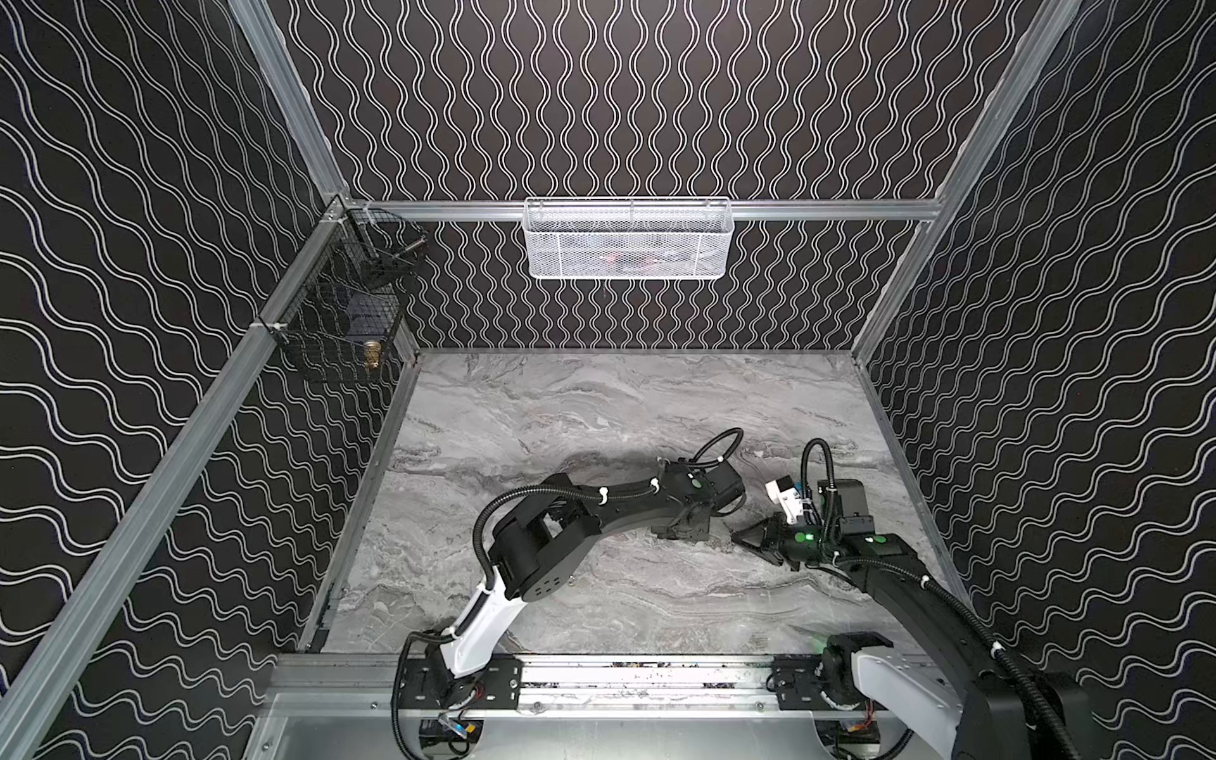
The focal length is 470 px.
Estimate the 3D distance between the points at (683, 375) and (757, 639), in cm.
61.0
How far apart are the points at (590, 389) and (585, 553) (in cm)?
65.7
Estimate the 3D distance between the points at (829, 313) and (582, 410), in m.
0.658
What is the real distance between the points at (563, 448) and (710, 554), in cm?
37.5
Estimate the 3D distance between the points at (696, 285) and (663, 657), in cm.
78.3
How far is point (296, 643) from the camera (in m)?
0.831
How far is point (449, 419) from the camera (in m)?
1.089
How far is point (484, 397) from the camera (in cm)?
113.2
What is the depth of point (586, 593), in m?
0.848
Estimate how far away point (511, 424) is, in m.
1.080
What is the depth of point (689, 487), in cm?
68.0
